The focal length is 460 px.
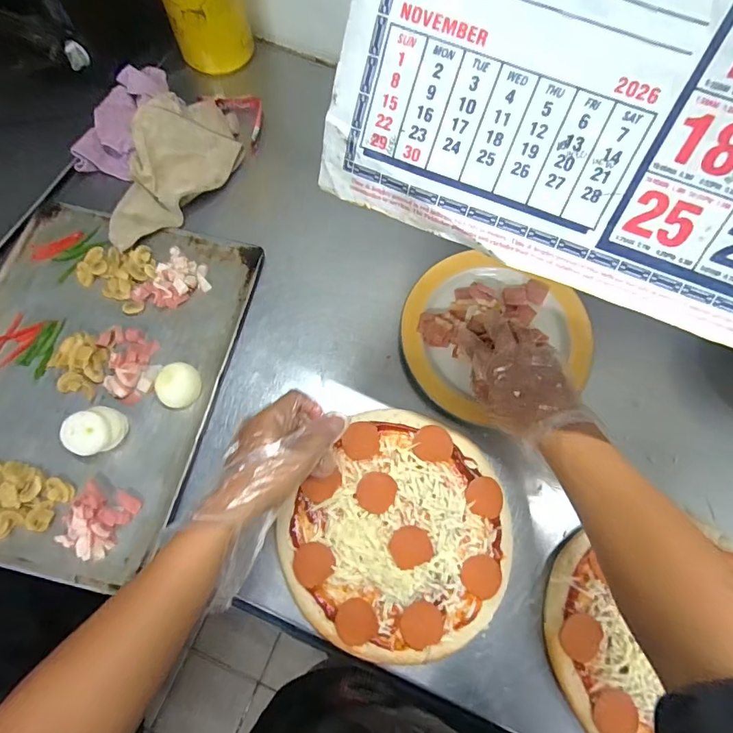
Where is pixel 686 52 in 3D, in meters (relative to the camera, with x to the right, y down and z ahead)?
(0.155, -0.152, 0.220)

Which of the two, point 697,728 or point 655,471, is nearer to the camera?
point 697,728

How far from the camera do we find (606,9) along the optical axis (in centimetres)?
22.1

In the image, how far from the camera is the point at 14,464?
0.54 metres

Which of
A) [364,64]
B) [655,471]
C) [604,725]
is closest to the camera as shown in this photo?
[364,64]

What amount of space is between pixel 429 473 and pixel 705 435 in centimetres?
40.0

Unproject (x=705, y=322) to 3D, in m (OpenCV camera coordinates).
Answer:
(0.196, -0.025, 0.263)

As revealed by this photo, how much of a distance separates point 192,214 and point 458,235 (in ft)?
1.66

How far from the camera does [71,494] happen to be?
0.53 m

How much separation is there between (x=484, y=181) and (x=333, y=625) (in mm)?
455

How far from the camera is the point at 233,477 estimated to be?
380mm

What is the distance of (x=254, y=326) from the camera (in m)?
0.60

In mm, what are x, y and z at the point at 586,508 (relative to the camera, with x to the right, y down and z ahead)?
(189, 123, 392)

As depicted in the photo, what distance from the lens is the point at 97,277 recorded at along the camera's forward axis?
61.9cm

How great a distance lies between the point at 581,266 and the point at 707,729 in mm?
267

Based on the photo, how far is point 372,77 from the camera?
25.5 centimetres

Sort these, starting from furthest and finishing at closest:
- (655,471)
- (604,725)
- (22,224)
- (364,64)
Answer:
(22,224)
(655,471)
(604,725)
(364,64)

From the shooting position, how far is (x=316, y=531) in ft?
1.66

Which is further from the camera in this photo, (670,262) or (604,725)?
(604,725)

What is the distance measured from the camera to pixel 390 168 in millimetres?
275

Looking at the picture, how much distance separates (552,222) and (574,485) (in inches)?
9.78

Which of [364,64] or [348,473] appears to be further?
[348,473]

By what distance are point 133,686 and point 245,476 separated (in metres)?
0.16
